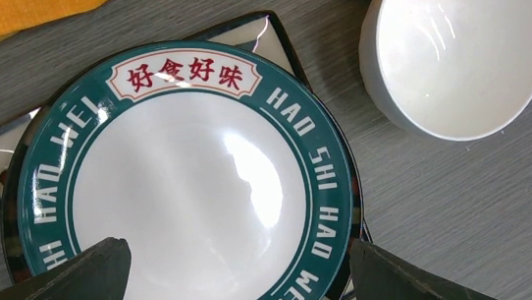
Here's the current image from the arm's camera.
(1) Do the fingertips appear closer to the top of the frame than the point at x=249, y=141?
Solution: no
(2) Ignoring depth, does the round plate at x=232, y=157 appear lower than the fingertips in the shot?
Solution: no
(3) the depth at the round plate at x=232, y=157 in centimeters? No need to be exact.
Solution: 25 cm
